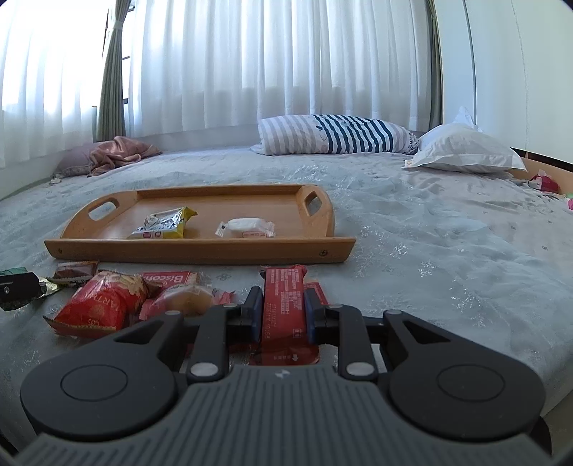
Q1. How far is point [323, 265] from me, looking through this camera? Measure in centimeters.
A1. 25.6 cm.

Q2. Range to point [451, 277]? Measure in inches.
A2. 8.4 in.

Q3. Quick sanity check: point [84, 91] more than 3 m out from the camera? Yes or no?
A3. No.

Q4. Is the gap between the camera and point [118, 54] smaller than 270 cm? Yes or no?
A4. Yes.

